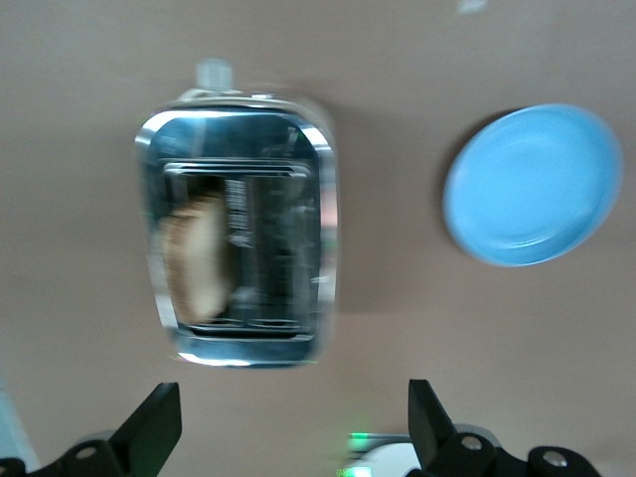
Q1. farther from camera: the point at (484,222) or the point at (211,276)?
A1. The point at (484,222).

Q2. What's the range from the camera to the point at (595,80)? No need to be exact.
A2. Approximately 43 cm.

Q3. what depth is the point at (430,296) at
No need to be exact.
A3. Approximately 55 cm.

